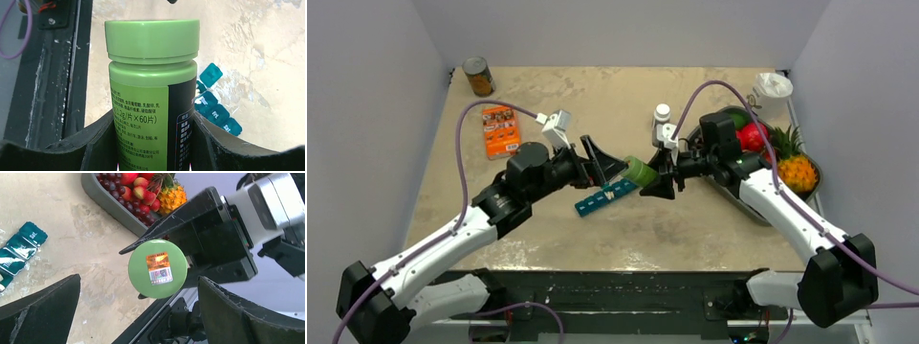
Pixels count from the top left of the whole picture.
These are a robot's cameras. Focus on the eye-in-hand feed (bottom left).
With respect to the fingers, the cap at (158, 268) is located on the right.
